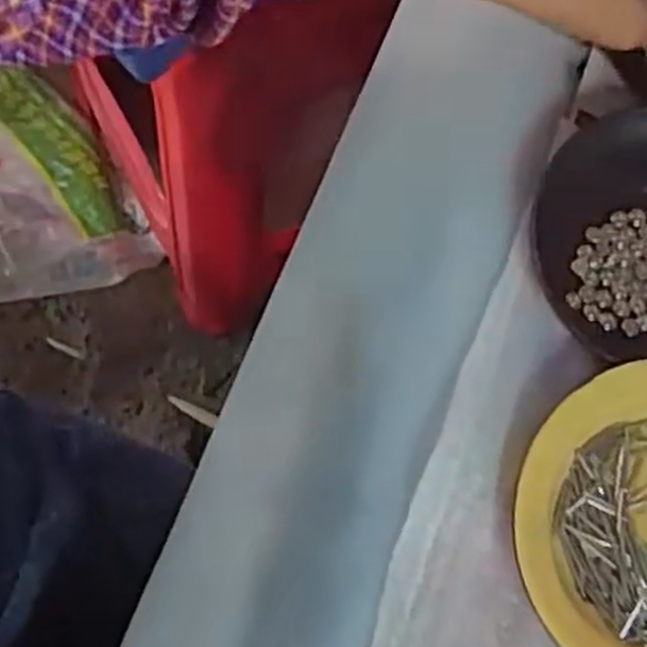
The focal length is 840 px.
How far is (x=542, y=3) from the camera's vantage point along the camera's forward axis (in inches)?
13.48

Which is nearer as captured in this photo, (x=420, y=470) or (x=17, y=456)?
(x=420, y=470)

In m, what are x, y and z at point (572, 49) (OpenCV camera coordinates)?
(0.115, -0.126, 0.390)

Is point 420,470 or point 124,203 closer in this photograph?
point 420,470

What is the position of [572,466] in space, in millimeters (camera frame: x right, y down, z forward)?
(103, 59, 342)

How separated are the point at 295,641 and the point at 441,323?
139 mm

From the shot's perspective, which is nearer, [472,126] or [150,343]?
[472,126]

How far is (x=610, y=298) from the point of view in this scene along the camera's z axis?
0.357 meters

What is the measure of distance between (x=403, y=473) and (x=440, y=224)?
0.108m

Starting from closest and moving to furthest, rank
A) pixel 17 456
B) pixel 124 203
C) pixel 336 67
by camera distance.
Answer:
pixel 17 456, pixel 336 67, pixel 124 203

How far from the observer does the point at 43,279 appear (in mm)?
860

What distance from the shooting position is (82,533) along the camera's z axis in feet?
1.528

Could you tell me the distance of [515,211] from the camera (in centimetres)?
36.5

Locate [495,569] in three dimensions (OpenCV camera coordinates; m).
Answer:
(0.070, 0.100, 0.335)

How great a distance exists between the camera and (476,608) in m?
0.333

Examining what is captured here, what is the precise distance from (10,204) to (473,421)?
2.242ft

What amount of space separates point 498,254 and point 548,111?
71 mm

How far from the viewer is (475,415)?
340 millimetres

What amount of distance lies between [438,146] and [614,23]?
8.5 cm

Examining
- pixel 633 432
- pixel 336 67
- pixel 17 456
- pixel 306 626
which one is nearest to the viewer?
pixel 306 626

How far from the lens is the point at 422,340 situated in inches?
13.63

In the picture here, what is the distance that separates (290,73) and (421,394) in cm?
34.4

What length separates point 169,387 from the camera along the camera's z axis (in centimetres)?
96.0
